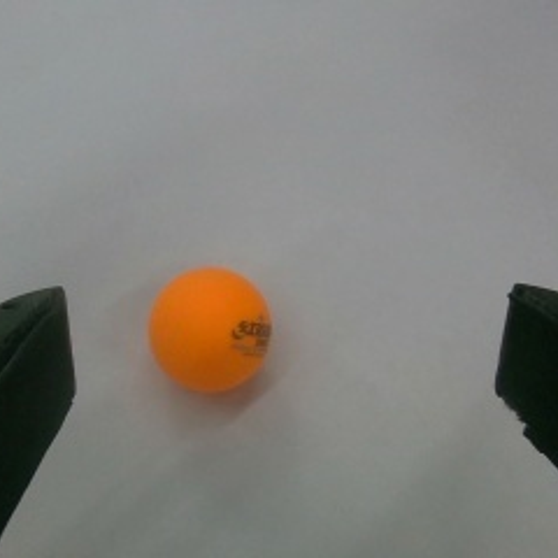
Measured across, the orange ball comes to 3.7 cm.
